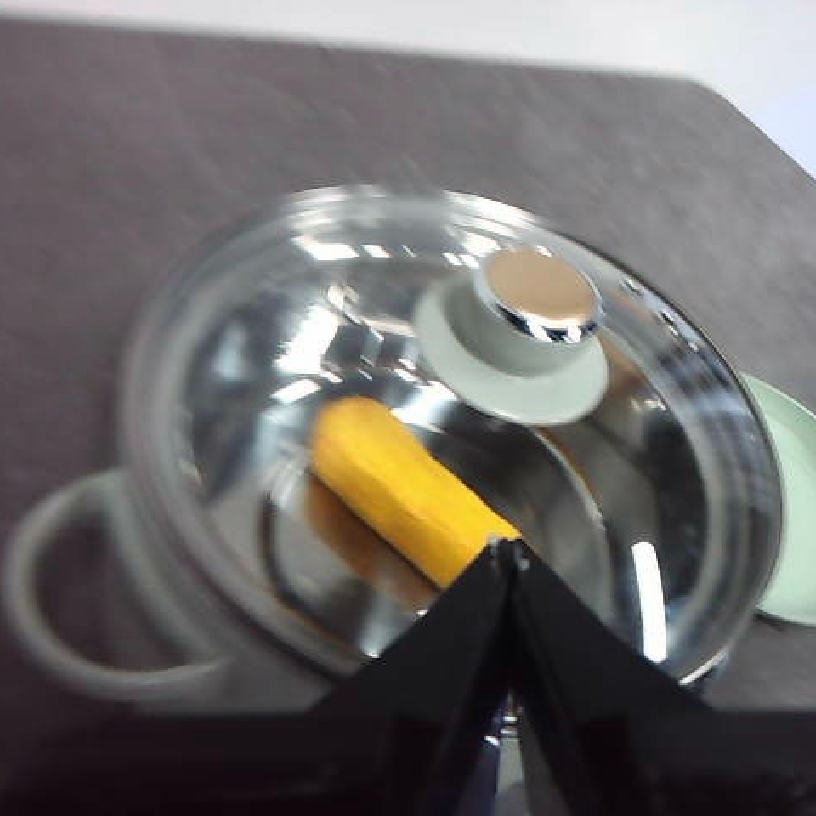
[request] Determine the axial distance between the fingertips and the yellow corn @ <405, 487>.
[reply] approx. 168 millimetres
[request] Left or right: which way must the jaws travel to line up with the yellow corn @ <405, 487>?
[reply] left
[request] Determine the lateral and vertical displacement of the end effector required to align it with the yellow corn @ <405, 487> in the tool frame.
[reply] 42 millimetres left, then 68 millimetres down
